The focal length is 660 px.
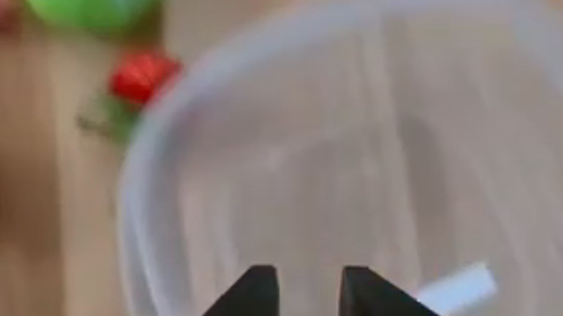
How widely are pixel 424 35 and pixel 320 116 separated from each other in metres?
0.06

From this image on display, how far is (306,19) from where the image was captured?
0.873ft

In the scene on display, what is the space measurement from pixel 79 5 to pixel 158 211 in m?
0.08

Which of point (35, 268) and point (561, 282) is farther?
point (561, 282)

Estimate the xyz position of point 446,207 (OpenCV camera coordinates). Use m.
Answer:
(0.064, 0.019, 0.256)

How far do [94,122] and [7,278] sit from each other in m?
0.07

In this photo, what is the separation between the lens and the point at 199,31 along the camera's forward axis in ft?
0.85

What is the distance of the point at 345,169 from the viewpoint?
0.25m

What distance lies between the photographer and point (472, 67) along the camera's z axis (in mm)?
271

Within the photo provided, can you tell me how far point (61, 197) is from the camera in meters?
0.24

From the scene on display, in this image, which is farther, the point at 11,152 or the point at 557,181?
the point at 557,181

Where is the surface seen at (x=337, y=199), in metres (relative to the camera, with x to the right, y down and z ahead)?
(0.021, 0.016, 0.250)

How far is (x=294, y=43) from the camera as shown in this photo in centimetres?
26.3

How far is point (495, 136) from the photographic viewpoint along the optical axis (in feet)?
0.87

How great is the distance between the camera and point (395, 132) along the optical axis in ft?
0.85

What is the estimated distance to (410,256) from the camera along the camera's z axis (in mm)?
249

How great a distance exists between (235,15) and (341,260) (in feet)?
0.34

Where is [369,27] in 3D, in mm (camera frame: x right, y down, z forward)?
(35, -52, 269)

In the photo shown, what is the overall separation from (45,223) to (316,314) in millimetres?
104

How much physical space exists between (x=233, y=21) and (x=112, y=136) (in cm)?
6.6
